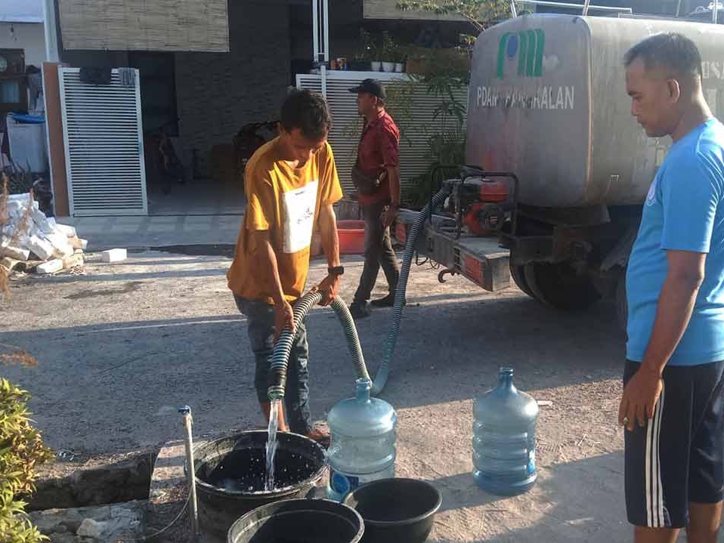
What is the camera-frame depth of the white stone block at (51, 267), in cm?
870.3
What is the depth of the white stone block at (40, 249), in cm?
875.0
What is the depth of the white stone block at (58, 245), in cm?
902.3
